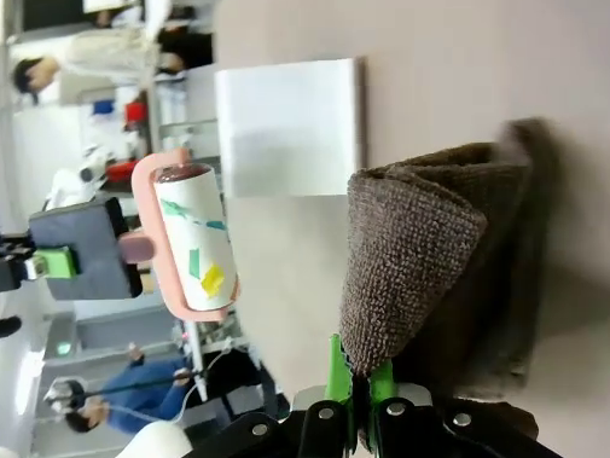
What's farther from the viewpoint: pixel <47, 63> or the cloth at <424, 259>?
Pixel <47, 63>
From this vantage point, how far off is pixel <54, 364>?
4.424 metres
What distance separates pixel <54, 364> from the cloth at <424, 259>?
5.452 metres
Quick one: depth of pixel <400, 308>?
0.121 metres
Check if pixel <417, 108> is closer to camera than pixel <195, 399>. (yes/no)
Yes
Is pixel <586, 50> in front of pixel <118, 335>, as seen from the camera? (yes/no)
Yes
